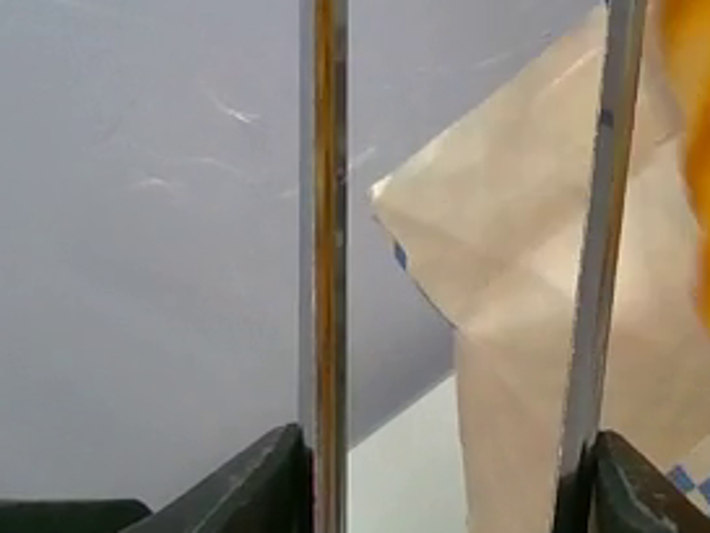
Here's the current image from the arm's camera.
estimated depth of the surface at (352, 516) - 62.9 cm
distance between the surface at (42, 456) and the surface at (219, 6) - 30.1 cm
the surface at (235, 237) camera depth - 61.0 cm
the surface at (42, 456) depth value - 65.3 cm
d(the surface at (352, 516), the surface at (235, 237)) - 18.4 cm
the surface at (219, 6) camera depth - 54.0 cm
